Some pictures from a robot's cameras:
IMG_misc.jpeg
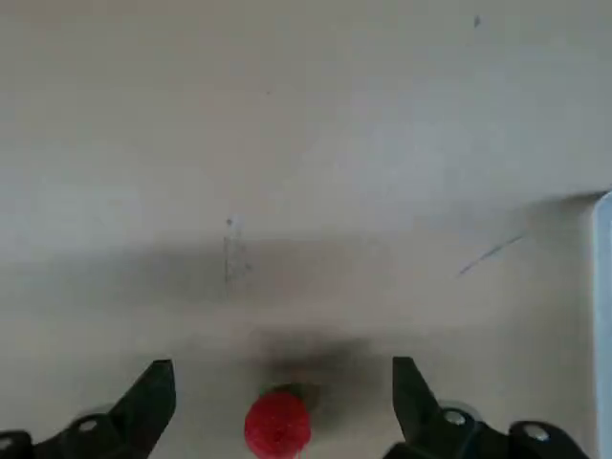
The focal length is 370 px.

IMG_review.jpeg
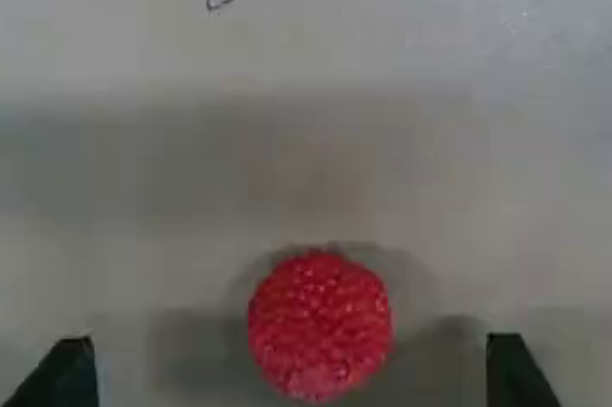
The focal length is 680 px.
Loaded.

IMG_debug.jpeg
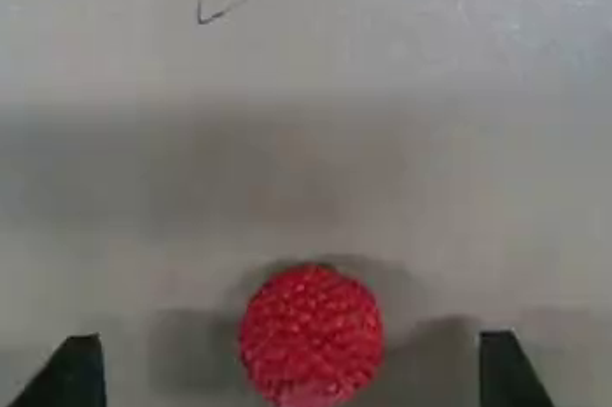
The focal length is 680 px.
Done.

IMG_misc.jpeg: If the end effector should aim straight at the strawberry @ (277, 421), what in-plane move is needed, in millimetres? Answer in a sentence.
You'd go 5mm to the left and 32mm down.

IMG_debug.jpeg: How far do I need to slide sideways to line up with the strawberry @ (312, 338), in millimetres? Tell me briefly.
Estimate: 4mm to the right.

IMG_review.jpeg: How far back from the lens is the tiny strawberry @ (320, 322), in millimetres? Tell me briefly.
About 142mm from the camera.

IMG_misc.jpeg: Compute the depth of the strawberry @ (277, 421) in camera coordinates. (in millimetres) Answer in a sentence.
It's roughly 166mm from the lens.

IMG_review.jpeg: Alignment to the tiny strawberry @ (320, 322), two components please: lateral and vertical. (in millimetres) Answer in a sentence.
6mm to the right and 10mm up should do it.

